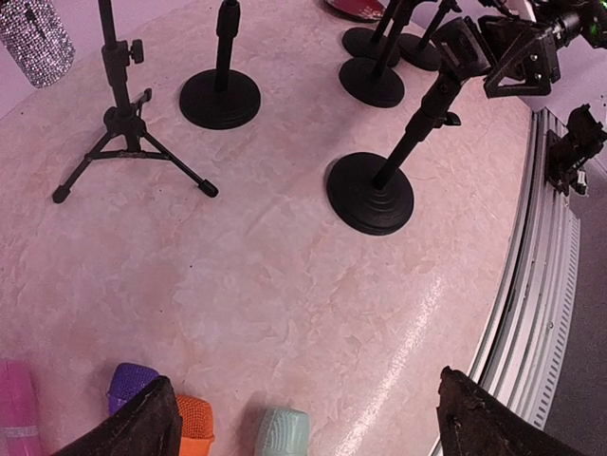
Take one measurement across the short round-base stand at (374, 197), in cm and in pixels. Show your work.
Real size ≈ 11.4 cm
Endpoints: (331, 165), (406, 221)
Size in the image = √((406 − 331)² + (221 − 165)²) = 94 px
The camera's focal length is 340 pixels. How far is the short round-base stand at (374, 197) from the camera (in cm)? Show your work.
Depth = focal length × real size ÷ size in the image = 340 × 11.4 ÷ 94 = 41.2 cm
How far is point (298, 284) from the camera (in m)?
0.34
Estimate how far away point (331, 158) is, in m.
0.42
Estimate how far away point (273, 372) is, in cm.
29.4
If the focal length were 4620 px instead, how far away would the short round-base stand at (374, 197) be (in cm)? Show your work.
Depth = focal length × real size ÷ size in the image = 4620 × 11.4 ÷ 94 = 560.3 cm
